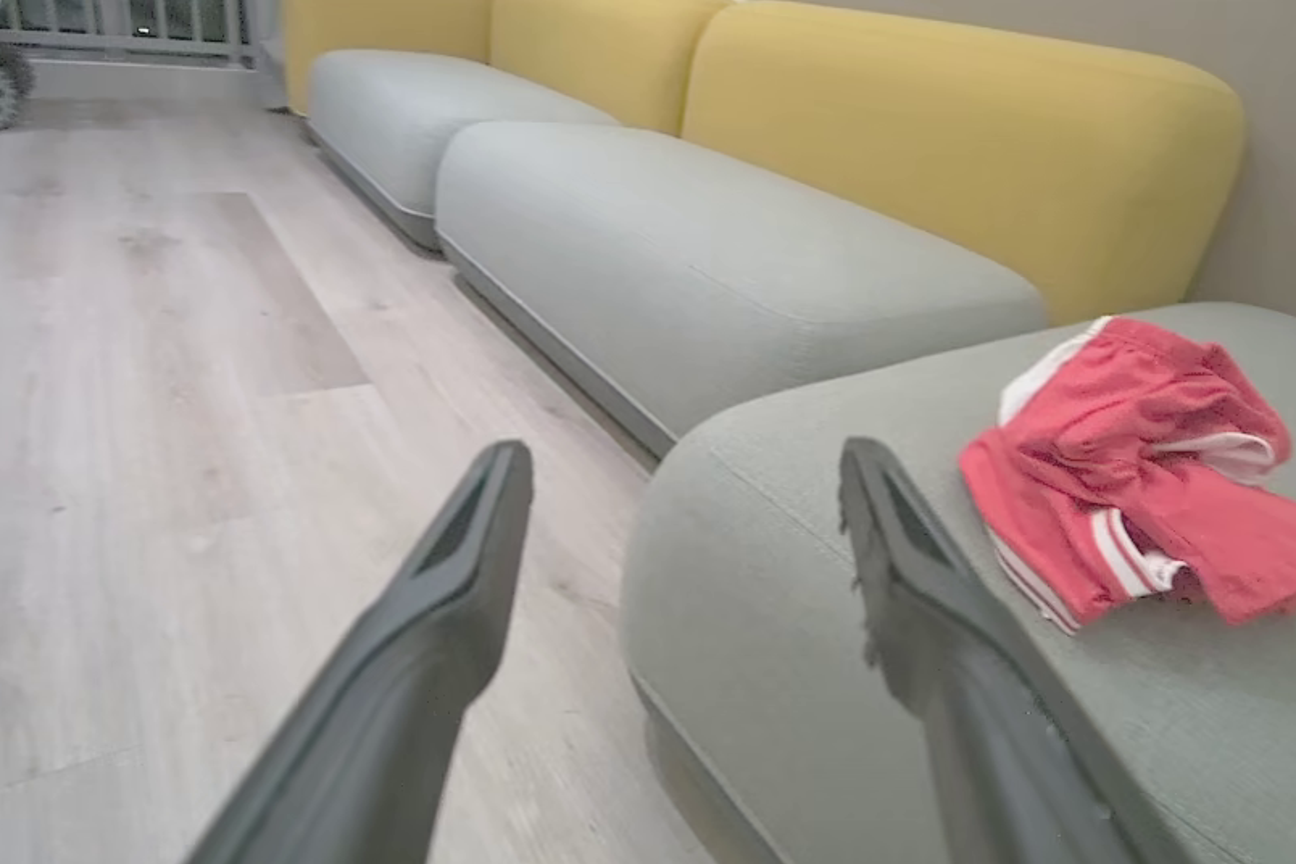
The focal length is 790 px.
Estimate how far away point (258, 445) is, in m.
1.092
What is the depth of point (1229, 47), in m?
1.204
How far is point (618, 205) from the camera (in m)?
1.208
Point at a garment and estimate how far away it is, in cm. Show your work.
Location: (1116, 471)
Edge pixels: (1023, 591), (1276, 416)
Apparent size = √((1276 - 1023)² + (591 - 416)²) = 308 px
True size ≈ 18.0 cm
Depth = focal length · true size / apparent size = 790 · 18.0 / 308 = 46.2 cm
